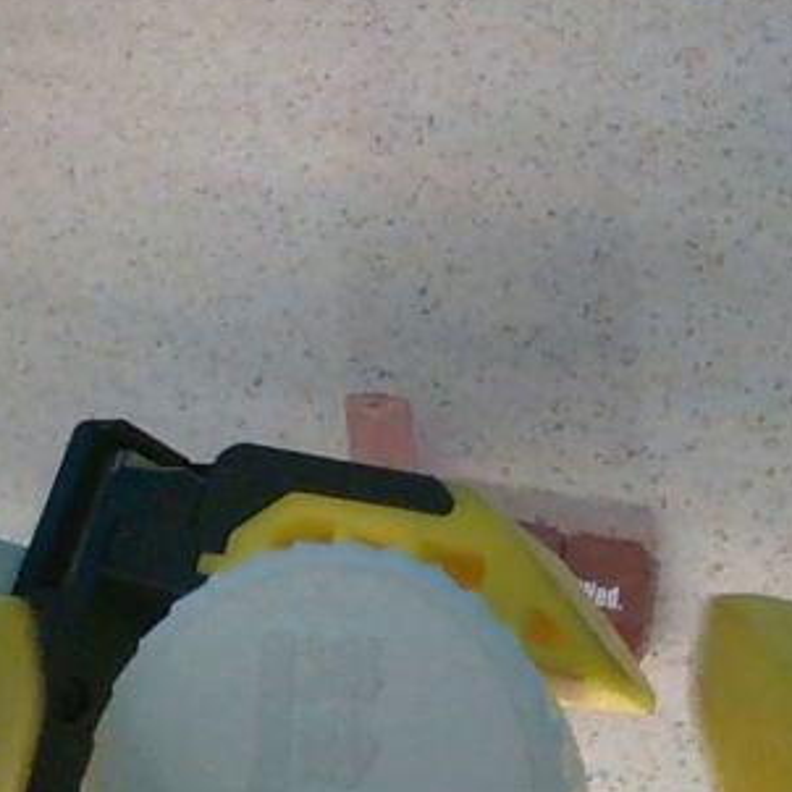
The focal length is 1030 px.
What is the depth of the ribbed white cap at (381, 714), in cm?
8.8
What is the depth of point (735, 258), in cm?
38.0
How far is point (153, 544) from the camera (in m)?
0.163
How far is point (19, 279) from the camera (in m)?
0.563
